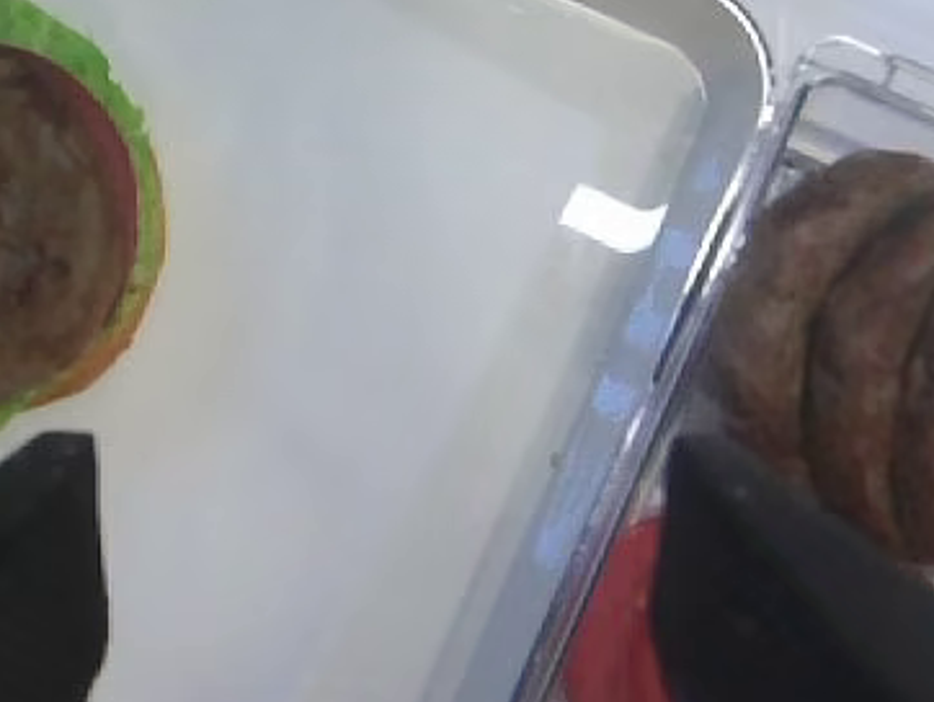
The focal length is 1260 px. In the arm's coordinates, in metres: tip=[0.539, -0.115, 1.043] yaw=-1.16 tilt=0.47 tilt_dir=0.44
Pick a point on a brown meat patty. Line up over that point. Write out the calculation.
Brown meat patty: at (873, 313)
Where the gripper would land: (391, 434)
Error right in the picture ~ 0.108 m
Error up in the picture ~ 0.029 m
Picture right, in the arm's axes = (cos(yaw), sin(yaw)) = (cos(-1.16), sin(-1.16)) = (0.399, -0.917)
Picture up, in the arm's axes = (-sin(yaw), cos(yaw)) = (0.917, 0.399)
Move = error right * picture right + error up * picture up = 0.108 * (0.399, -0.917) + 0.029 * (0.917, 0.399) = (0.070, -0.087) m
Target = tip + move = (0.539, -0.115) + (0.070, -0.087) = (0.609, -0.202) m
Distance to move = sqrt(0.070**2 + (-0.087)**2) = 0.112 m
Already lined up (within 0.02 m)? 0.112 >= 0.02, so no
